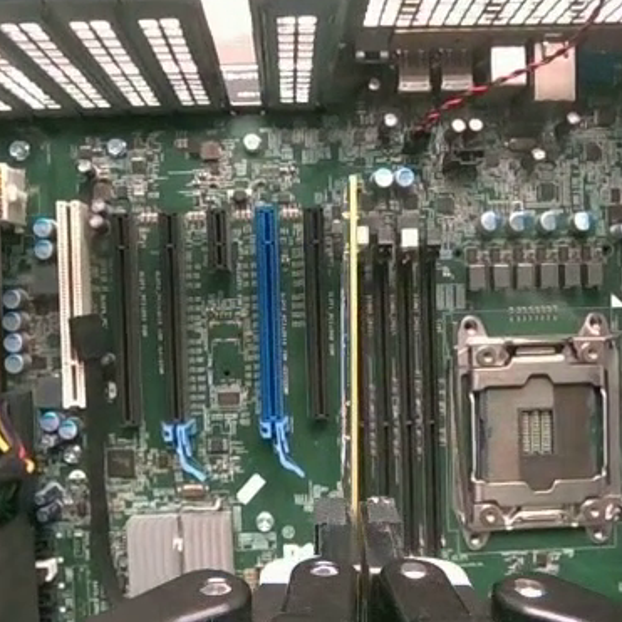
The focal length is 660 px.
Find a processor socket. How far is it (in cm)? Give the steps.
Position in the image: (539, 399)
Edges: (534, 337), (539, 527)
Apparent span = √((539 - 534)² + (527 - 337)²) = 190 px
Actual span ≈ 8.4 cm
Depth = focal length · actual span / apparent span = 660 · 8.4 / 190 = 29.2 cm
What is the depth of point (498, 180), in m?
0.293
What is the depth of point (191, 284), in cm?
28.9
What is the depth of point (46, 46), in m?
0.208
